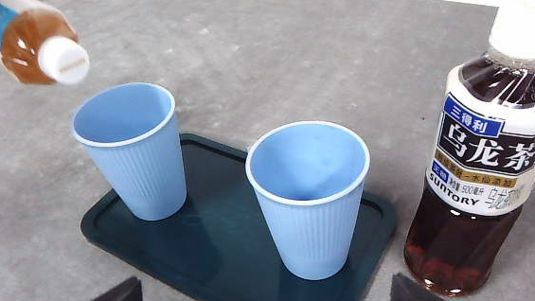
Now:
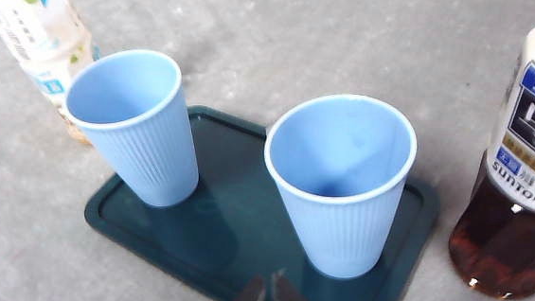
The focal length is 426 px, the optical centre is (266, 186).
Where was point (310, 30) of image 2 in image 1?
[287, 71]
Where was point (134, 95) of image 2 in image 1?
[133, 120]
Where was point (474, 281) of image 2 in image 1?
[427, 282]
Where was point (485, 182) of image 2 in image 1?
[425, 191]
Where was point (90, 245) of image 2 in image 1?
[85, 255]
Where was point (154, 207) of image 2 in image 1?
[145, 221]
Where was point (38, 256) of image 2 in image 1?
[36, 265]
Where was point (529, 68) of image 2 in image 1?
[448, 98]
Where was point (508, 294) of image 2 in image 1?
[455, 292]
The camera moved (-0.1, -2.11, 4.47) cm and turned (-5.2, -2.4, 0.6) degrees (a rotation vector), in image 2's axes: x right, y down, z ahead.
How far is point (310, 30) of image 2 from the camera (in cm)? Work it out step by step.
In image 1: (287, 71)
Lens distortion: small
Without the rotation = (287, 71) rotated by (5.2, 2.4, -0.6) degrees = (304, 28)
Shift in x = 304 − 310 = -6 px, too small to triangulate
Estimated depth ≈ 49.5 cm
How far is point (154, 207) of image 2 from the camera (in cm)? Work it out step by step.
In image 1: (145, 221)
Lens distortion: small
Without the rotation = (145, 221) rotated by (5.2, 2.4, -0.6) degrees = (165, 183)
Shift in y = 183 − 207 = -24 px
Pixels from centre = 183 − 186 = -3 px
Depth = (focal length × move down − pixels from centre × move ahead) ÷ shift = (426 × (-2.11) − (-3) × 4.47) ÷ (-24) = (-898.86 − (-13.41)) ÷ (-24) = -885.45 ÷ (-24) = 36.9 cm
